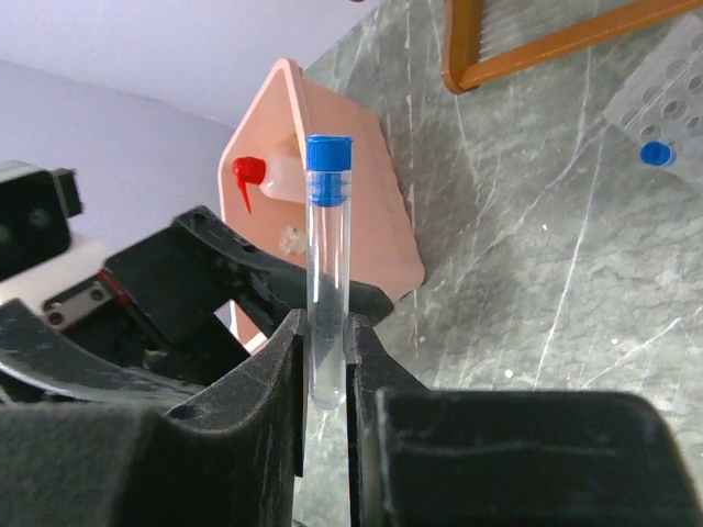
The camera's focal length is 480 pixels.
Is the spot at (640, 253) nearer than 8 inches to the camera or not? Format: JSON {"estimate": false}
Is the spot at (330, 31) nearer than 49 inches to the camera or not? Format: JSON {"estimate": true}
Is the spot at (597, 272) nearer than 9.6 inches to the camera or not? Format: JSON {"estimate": false}
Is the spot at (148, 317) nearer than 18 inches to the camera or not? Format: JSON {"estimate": true}
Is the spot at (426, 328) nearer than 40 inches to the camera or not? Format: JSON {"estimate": true}
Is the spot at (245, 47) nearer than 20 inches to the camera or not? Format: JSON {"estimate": false}
